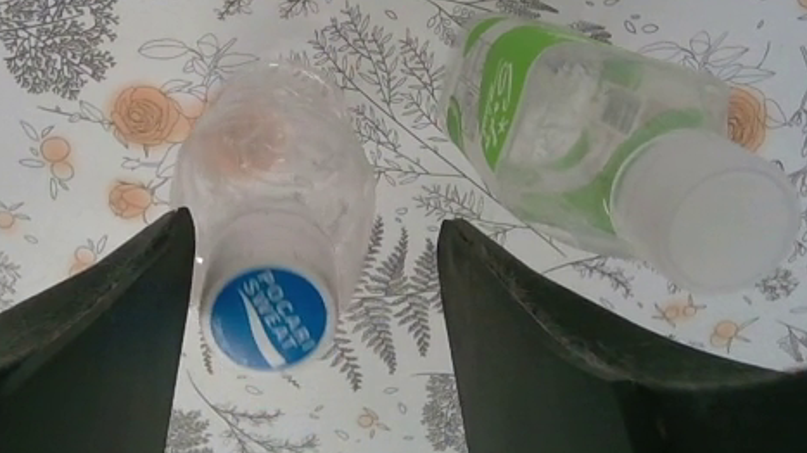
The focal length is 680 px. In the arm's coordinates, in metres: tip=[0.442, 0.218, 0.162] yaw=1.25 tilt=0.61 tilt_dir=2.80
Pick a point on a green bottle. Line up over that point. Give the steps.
Green bottle: pixel (562, 118)
Going straight down, the gripper lands at: (315, 228)
Gap right in the picture: about 0.066 m
Gap up in the picture: about 0.018 m
Picture right, in the arm's axes = (cos(yaw), sin(yaw)) = (cos(1.25), sin(1.25)) = (0.315, 0.949)
Picture up, in the arm's axes = (-sin(yaw), cos(yaw)) = (-0.949, 0.315)
Move = gap right * picture right + gap up * picture up = 0.066 * (0.315, 0.949) + 0.018 * (-0.949, 0.315) = (0.004, 0.068) m
Goal = tip + move = (0.442, 0.218) + (0.004, 0.068) = (0.446, 0.286) m
Distance to move = sqrt(0.004^2 + 0.068^2) = 0.068 m
Already lined up (within 0.02 m)? 0.068 >= 0.02, so no
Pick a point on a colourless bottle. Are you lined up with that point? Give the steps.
Colourless bottle: pixel (277, 161)
Going straight down, the gripper lands at: (315, 228)
Gap right in the picture: about -0.016 m
Gap up in the picture: about -0.027 m (measured parallel to the ground, though from here the point appears above the landing spot)
Picture right, in the arm's axes = (cos(yaw), sin(yaw)) = (cos(1.25), sin(1.25)) = (0.315, 0.949)
Picture up, in the arm's axes = (-sin(yaw), cos(yaw)) = (-0.949, 0.315)
Move = gap right * picture right + gap up * picture up = -0.016 * (0.315, 0.949) + (-0.027) * (-0.949, 0.315) = (0.021, -0.024) m
Goal = tip + move = (0.442, 0.218) + (0.021, -0.024) = (0.463, 0.194) m
Distance to move = sqrt(0.021^2 + (-0.024)^2) = 0.032 m
Lined up (within 0.02 m)? 0.032 >= 0.02, so no
